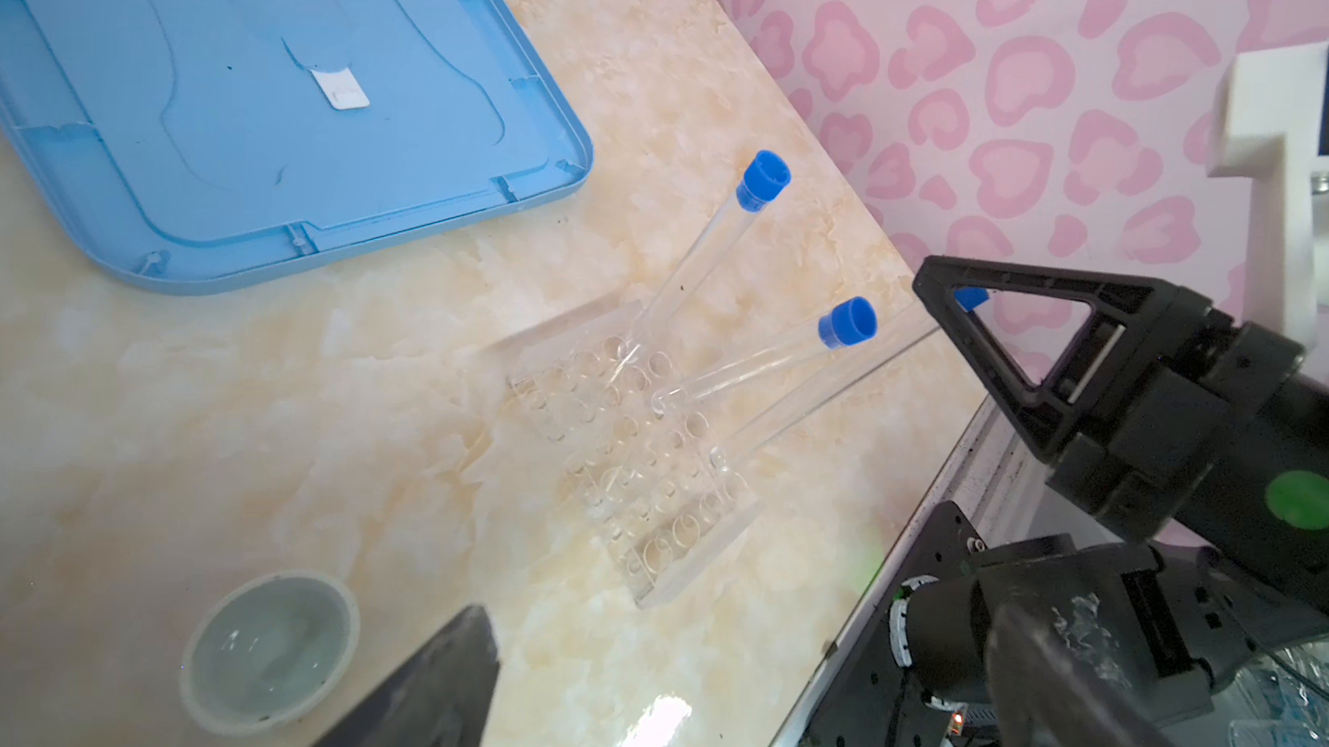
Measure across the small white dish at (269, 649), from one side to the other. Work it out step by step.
Actual size ≈ 4.4 cm
Opposite edges: (227, 597), (310, 708)
Apparent size = √((310 − 227)² + (708 − 597)²) = 139 px
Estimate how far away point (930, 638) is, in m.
0.312
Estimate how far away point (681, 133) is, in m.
0.446
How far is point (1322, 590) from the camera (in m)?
0.149
